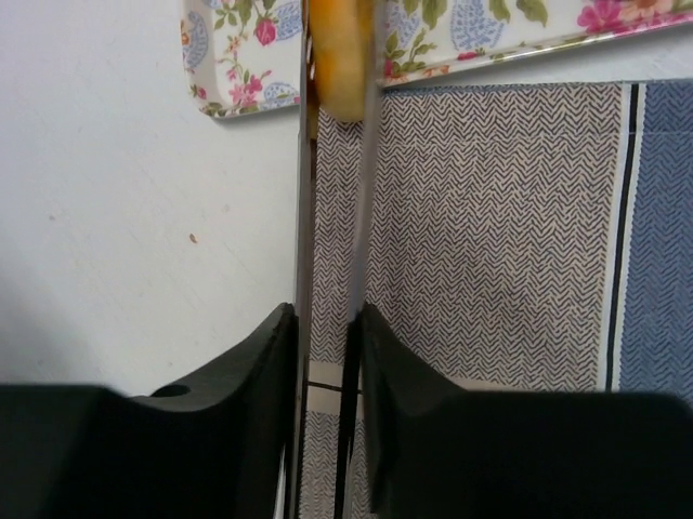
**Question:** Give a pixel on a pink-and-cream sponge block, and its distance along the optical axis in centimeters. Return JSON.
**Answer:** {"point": null, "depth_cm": null}

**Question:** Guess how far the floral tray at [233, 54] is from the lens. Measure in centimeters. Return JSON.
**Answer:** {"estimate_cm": 22.7}

